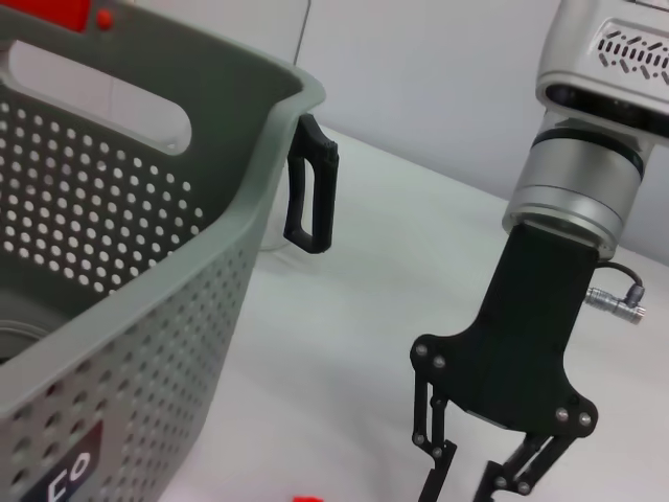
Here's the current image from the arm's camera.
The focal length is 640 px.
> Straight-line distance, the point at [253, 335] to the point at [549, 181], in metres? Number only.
0.224
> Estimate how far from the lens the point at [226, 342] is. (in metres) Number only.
0.293
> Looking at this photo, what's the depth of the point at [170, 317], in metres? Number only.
0.204
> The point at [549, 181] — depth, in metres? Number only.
0.290
